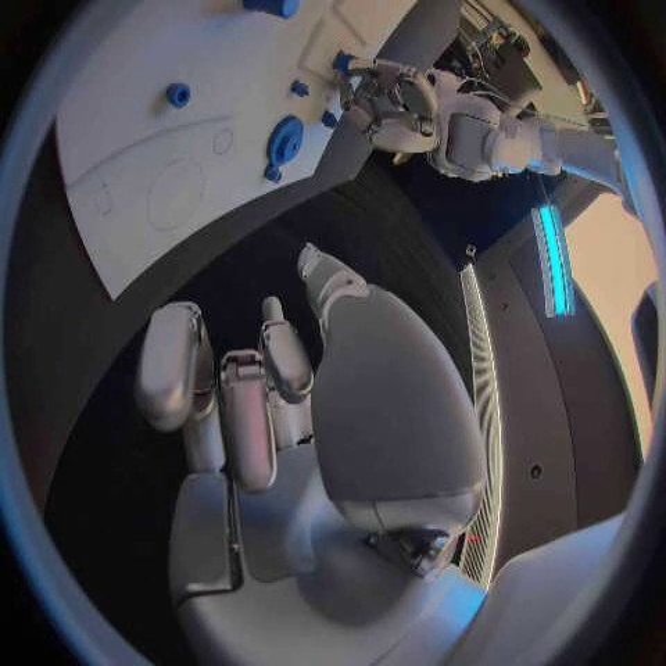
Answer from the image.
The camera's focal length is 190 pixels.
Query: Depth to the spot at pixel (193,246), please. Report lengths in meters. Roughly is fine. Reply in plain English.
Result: Along the camera's viewing axis, the spot at pixel (193,246) is 0.20 meters out.
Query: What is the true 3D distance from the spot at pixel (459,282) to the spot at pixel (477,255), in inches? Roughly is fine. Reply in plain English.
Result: The segment joining the spot at pixel (459,282) and the spot at pixel (477,255) has a length of 20 inches.
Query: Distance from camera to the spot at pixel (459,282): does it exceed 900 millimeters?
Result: yes
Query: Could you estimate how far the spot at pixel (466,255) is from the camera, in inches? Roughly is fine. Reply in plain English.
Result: The distance from the camera to the spot at pixel (466,255) is 85 inches.
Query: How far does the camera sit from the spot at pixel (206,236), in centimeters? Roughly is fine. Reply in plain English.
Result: The spot at pixel (206,236) lies at roughly 21 centimeters from the camera.
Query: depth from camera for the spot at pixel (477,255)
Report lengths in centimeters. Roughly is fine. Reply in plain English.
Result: The spot at pixel (477,255) lies at roughly 205 centimeters from the camera.
